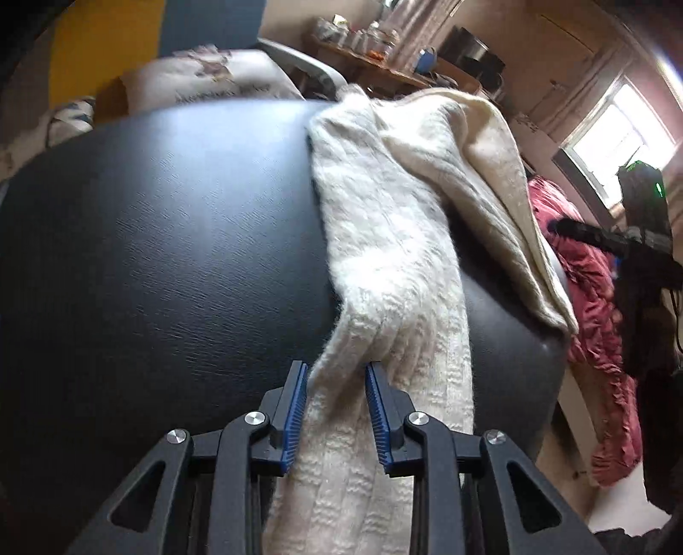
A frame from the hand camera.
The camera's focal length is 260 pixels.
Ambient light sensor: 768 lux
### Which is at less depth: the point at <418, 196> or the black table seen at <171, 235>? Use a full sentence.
Measured from the camera, the closer of the point at <418, 196> and the black table seen at <171, 235> is the black table seen at <171, 235>.

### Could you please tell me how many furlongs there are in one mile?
There are 8 furlongs in one mile.

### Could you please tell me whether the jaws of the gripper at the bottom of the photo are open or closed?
Open

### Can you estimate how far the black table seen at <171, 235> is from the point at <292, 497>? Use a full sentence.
A string stretched from the point at <292, 497> to the black table seen at <171, 235> would measure 16.2 cm.

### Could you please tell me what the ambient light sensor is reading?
768 lux

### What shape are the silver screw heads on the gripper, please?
Round

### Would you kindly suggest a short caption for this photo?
Robot gripper over a cream knitted fabric

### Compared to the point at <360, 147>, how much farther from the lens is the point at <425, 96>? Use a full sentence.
Depth-wise, the point at <425, 96> exceeds the point at <360, 147> by 7.9 cm.

